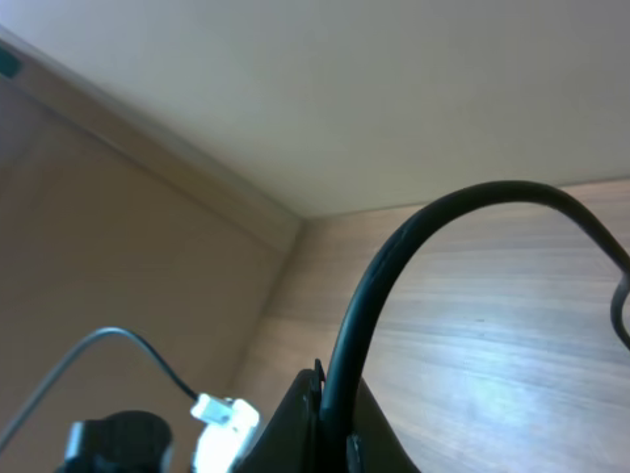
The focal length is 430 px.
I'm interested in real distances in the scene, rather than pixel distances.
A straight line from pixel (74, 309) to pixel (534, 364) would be 869 mm long.
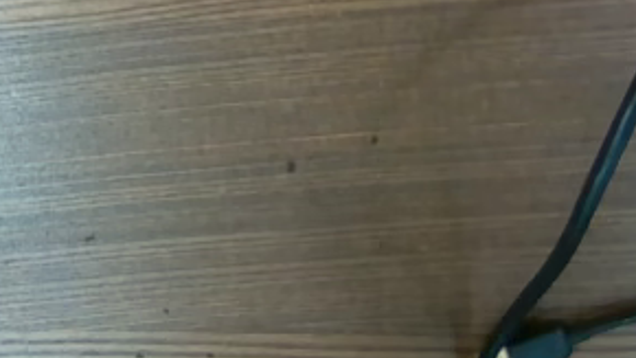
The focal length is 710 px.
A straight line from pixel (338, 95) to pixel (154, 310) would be 109 mm long.
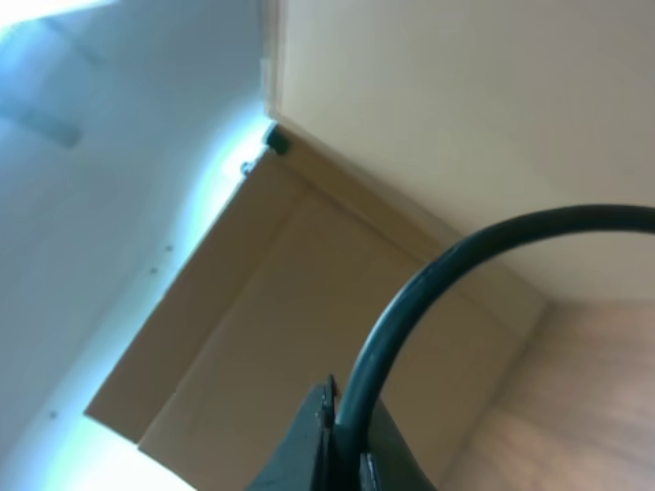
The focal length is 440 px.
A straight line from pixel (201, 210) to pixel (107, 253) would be 522 mm long.
